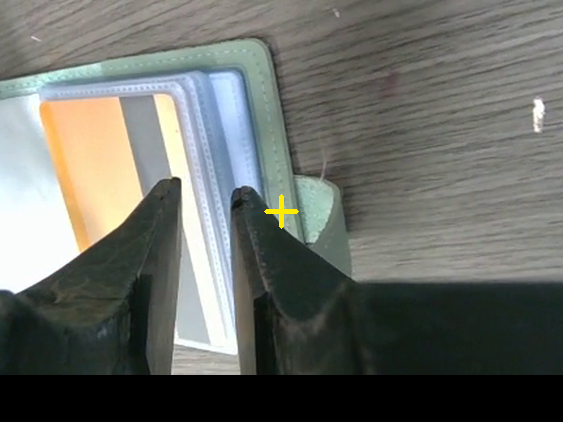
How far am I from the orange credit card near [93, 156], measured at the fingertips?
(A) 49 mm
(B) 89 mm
(A)
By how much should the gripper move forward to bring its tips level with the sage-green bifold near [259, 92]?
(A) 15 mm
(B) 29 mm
(B)
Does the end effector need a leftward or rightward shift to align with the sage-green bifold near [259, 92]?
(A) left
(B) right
(B)
